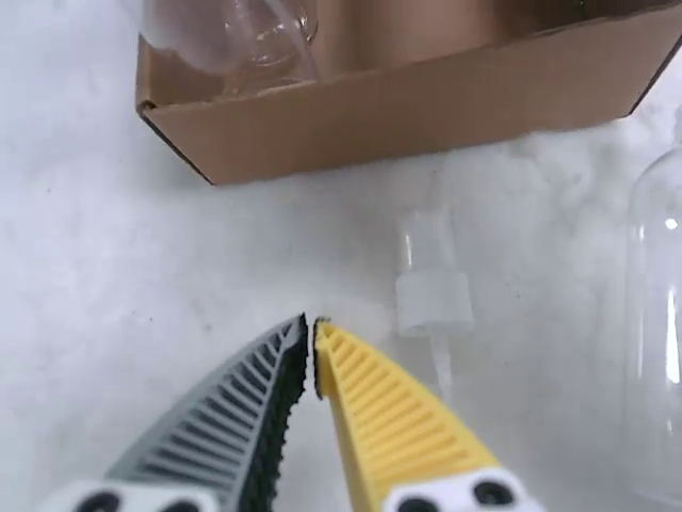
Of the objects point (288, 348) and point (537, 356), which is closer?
point (288, 348)

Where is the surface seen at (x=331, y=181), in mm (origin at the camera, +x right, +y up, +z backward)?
(-4, 30, -191)

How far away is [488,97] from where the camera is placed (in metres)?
0.16

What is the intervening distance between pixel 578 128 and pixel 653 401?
0.10 meters

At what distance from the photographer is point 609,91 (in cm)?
15.9

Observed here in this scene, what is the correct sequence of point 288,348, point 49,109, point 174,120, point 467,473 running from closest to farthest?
1. point 467,473
2. point 288,348
3. point 174,120
4. point 49,109

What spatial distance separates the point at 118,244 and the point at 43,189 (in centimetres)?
5.3

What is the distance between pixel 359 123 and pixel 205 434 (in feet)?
0.37

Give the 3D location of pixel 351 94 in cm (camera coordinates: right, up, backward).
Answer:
(0.3, 5.1, -15.0)

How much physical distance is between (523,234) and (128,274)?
5.99 inches

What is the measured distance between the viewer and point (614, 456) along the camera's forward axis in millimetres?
141

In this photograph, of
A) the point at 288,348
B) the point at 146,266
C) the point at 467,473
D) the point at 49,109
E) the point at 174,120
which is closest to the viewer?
the point at 467,473

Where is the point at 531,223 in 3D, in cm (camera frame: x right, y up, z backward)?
(6.7, 1.2, -17.1)

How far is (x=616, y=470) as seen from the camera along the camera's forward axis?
0.459 feet

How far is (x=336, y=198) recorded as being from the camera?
18.8cm

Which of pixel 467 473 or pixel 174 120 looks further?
pixel 174 120

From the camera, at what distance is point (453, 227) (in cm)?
17.5

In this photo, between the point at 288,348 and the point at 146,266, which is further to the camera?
the point at 146,266

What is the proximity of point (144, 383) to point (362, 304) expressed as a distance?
0.277 feet

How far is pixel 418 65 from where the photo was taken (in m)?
0.14

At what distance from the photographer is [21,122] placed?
23.7 centimetres

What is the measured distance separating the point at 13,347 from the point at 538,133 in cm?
22.1

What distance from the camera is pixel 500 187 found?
0.583 ft
